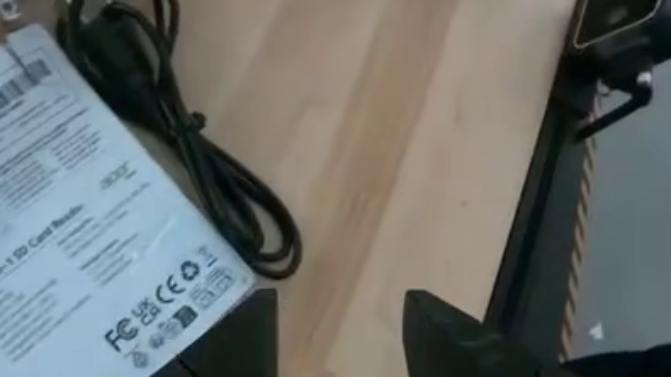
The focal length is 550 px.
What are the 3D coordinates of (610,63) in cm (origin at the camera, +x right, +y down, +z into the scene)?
(13.3, -6.0, 27.9)

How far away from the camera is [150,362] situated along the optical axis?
0.565 ft

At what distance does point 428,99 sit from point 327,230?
8.3 cm

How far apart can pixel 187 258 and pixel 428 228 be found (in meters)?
0.11

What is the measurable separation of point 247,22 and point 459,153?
0.11m

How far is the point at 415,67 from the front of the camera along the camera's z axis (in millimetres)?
261

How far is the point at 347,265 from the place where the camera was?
226mm

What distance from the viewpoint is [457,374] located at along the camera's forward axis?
0.08 meters

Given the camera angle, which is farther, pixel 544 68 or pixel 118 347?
pixel 544 68

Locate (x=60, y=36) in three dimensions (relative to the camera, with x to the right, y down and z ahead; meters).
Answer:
(-0.096, -0.053, 0.188)

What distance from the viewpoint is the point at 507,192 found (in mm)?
271

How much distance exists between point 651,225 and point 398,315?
1.68 m

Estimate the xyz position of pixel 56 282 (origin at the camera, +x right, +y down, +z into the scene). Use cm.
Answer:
(-8.7, 2.9, 16.5)

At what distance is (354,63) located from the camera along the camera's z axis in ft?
0.81

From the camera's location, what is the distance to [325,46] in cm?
24.1

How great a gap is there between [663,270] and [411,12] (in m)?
1.69

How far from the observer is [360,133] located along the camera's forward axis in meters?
0.24

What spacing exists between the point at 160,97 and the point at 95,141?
0.093 feet

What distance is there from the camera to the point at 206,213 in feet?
0.65

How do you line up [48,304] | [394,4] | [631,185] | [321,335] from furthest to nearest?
[631,185] > [394,4] > [321,335] > [48,304]

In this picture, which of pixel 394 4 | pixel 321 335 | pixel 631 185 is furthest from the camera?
pixel 631 185

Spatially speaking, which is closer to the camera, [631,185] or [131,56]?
[131,56]

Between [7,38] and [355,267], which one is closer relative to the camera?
[7,38]
